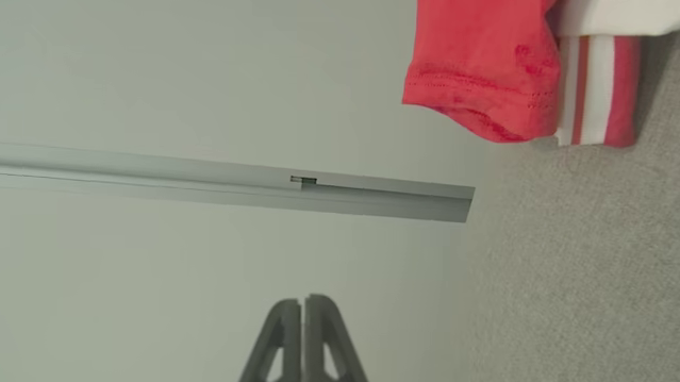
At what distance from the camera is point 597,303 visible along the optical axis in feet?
0.751

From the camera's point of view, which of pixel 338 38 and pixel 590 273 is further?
pixel 338 38

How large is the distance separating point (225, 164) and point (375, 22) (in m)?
0.259

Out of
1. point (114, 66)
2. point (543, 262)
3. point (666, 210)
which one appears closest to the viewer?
point (666, 210)

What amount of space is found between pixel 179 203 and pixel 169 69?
18.3 centimetres

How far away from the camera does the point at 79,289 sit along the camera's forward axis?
2.501 ft

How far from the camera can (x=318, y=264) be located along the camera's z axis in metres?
0.782

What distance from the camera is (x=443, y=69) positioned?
30.3 cm

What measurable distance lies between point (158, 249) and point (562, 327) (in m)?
0.625

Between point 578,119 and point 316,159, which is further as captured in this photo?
point 316,159

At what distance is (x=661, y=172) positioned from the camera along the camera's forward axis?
0.208 meters

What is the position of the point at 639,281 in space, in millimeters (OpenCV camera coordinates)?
(114, 35, 207)

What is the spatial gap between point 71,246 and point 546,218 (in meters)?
0.679

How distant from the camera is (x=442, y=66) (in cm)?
30.2

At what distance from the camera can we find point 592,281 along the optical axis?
0.776ft

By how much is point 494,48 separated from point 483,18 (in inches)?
0.89

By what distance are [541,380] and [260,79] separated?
20.33 inches

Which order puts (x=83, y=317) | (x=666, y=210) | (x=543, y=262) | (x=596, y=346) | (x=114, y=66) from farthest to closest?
(x=83, y=317) → (x=114, y=66) → (x=543, y=262) → (x=596, y=346) → (x=666, y=210)

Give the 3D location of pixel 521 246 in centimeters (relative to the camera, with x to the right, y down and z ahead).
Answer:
(10.5, 3.3, 31.3)

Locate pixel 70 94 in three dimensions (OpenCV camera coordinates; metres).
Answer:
(-0.345, -0.124, 0.664)

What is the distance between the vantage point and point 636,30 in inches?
7.89

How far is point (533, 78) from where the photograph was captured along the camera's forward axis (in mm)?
222

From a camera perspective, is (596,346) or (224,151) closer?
(596,346)
